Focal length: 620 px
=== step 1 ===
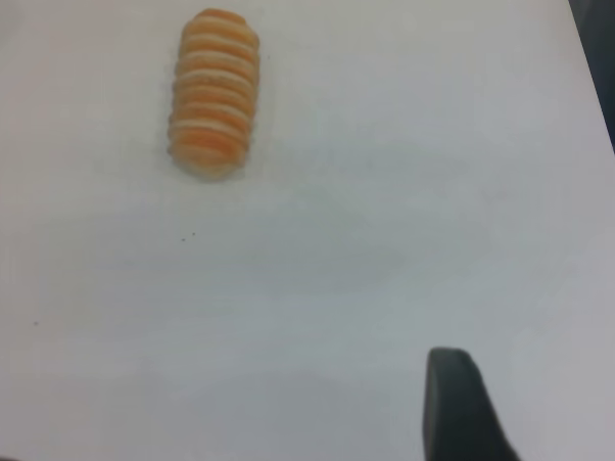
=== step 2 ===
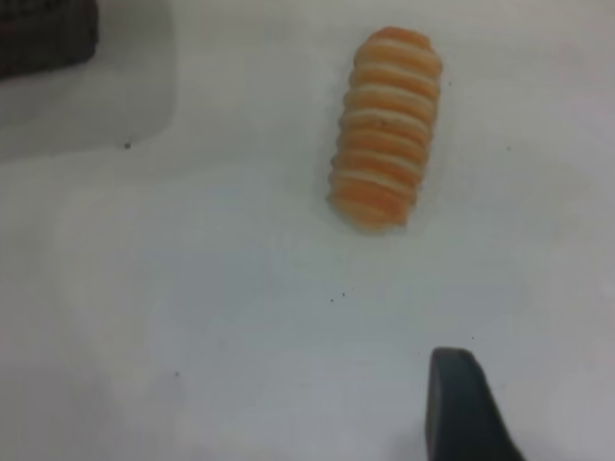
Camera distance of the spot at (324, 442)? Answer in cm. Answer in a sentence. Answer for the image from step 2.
The distance from the camera to the spot at (324, 442) comes out to 39 centimeters.
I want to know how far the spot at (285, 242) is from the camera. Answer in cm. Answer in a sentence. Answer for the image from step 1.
From the look of it, the spot at (285, 242) is 46 centimeters from the camera.
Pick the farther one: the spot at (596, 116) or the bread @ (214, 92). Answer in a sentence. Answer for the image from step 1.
When the spot at (596, 116) and the bread @ (214, 92) are compared by camera distance, the farther is the spot at (596, 116).
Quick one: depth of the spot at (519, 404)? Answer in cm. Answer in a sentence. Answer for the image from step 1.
The range from the camera to the spot at (519, 404) is 42 centimeters.
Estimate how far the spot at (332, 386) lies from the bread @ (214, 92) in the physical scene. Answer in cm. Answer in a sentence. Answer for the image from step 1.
The distance separating the bread @ (214, 92) and the spot at (332, 386) is roughly 23 centimeters.
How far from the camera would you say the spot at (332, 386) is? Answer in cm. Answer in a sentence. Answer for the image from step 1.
Relative to the camera, the spot at (332, 386) sits at a depth of 42 centimeters.
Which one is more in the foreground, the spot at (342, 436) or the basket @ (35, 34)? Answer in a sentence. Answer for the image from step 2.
Comparing the spot at (342, 436) with the basket @ (35, 34), the nearer to the camera is the spot at (342, 436).
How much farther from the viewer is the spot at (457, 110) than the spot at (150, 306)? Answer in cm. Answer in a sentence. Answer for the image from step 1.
The camera's distance to the spot at (457, 110) is greater than its distance to the spot at (150, 306) by 10 centimeters.
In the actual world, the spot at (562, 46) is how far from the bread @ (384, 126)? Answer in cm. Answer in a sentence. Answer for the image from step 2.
The distance separating the spot at (562, 46) and the bread @ (384, 126) is roughly 17 centimeters.
